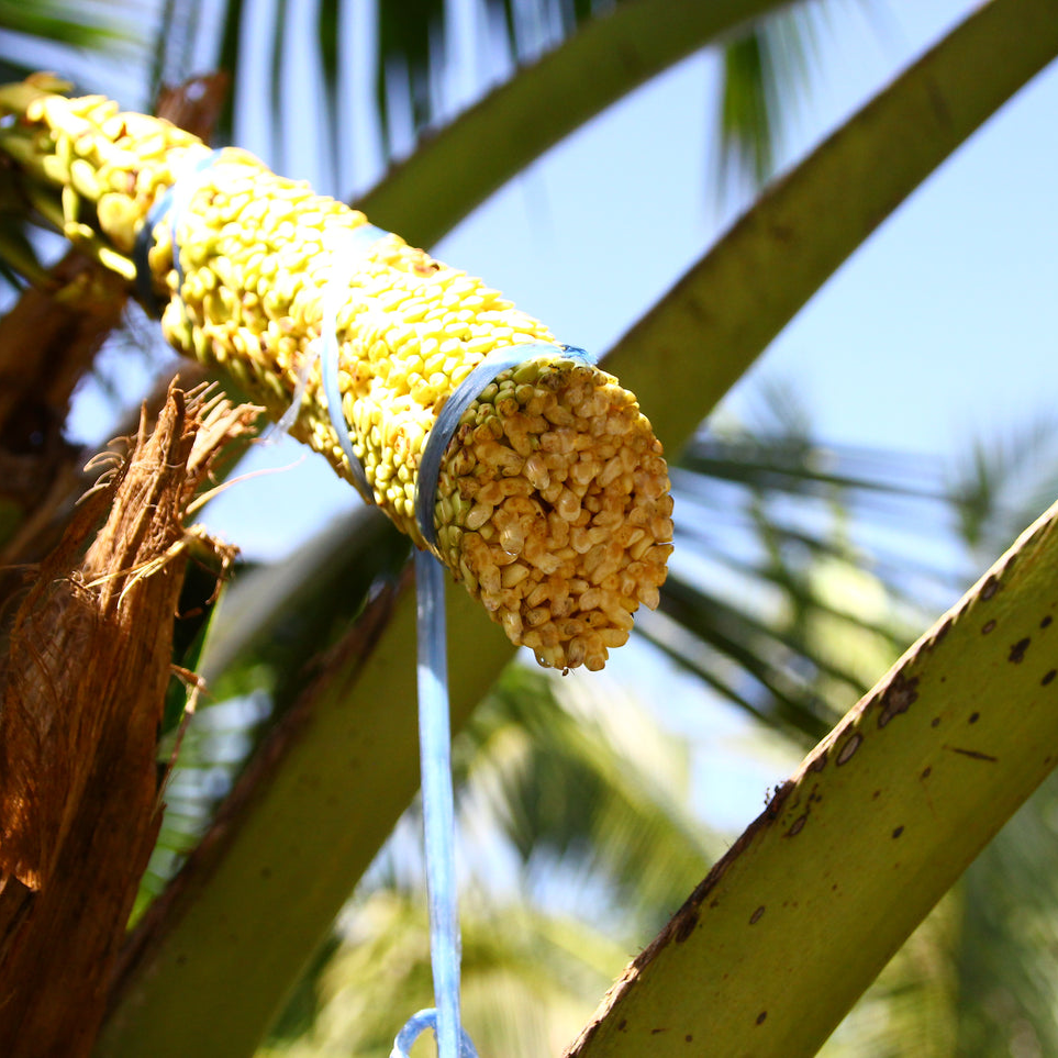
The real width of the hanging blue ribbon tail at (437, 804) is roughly 0.01 metres.
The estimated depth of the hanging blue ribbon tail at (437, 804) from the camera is 0.69 metres.
